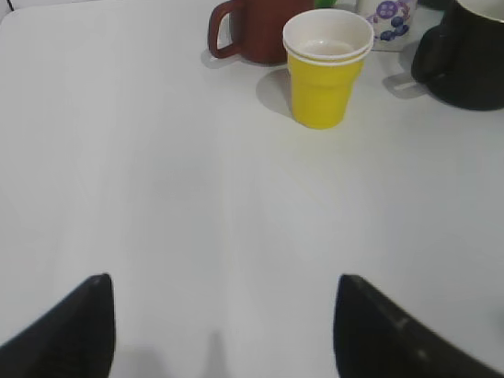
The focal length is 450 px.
Q: Scanning sideways across the image, starting from which edge, left or right, would the bottle seen at (386, 3) turn up later?
A: Left.
Q: Starting at the middle of the photo, does the path to the bottle seen at (386, 3) head towards or away from the left border?
A: Away from.
